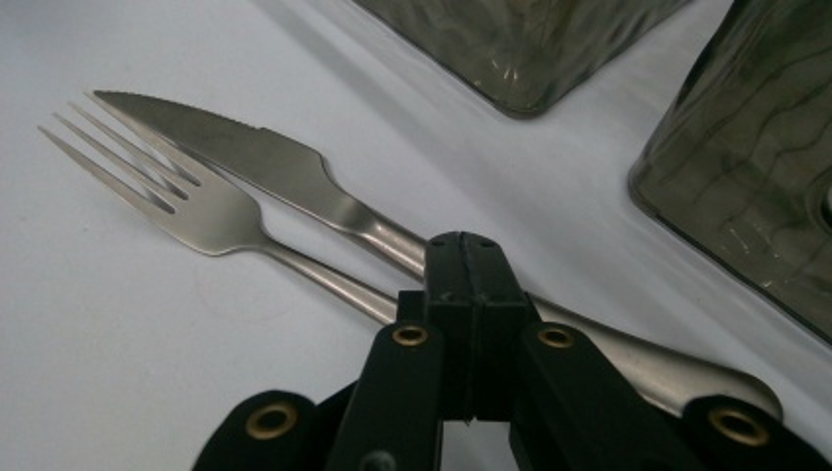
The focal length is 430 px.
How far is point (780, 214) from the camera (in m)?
0.093
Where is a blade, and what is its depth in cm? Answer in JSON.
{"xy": [252, 152], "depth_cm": 14.0}
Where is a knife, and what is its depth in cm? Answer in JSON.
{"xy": [674, 377], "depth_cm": 8.5}
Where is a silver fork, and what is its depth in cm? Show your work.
Position in the image: (201, 209)
Edge pixels: (198, 250), (240, 188)
Size in the image = √((240 − 198)² + (250 − 188)²) = 75 px
Real size ≈ 2.3 cm
Depth = focal length × real size / size in the image = 430 × 2.3 / 75 = 13.2 cm
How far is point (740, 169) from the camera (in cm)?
9.4
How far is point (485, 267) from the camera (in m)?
0.084
